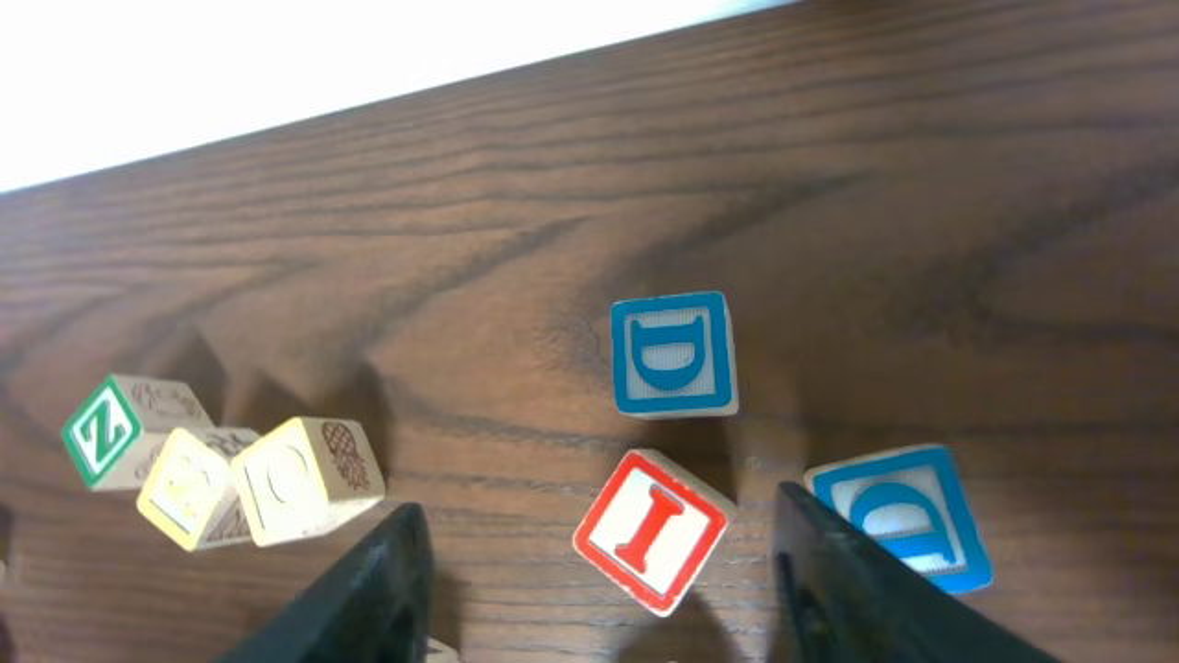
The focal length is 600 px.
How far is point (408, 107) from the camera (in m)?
0.236
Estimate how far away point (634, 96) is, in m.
0.207
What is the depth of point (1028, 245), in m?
0.162
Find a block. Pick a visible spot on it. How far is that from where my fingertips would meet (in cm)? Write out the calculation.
Where the fingertips would meet: pixel (582, 548), depth ~ 9.5 cm
Block: pixel (656, 522), depth ~ 14.7 cm
Forward = object depth - fingertip depth = 14.7 - 9.5 = 5.2 cm
Right of the fingertips ~ 1.8 cm
Down from the fingertips ~ 1.3 cm
Total distance = sqrt(forward**2 + right**2 + down**2) = sqrt(5.2**2 + 1.8**2 + 1.3**2) = 5.7 cm
